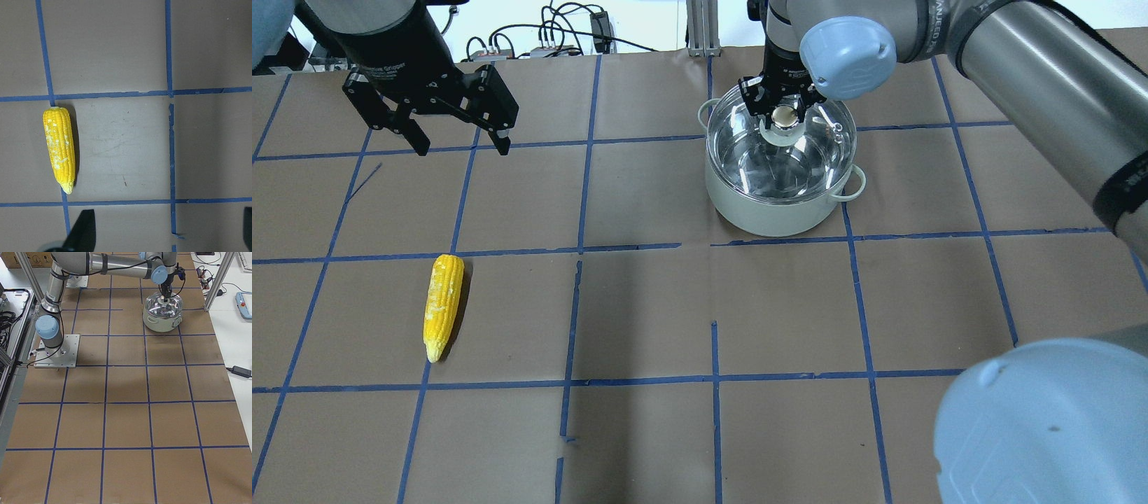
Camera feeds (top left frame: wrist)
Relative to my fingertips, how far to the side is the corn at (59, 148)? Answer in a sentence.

The left/right gap between the gripper fingers and the corn at (59, 148) measures 18.2 cm left.

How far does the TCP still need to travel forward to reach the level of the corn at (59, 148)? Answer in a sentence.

The corn at (59, 148) lies ahead of the gripper tips, along the gripper axis, by 29.7 cm.

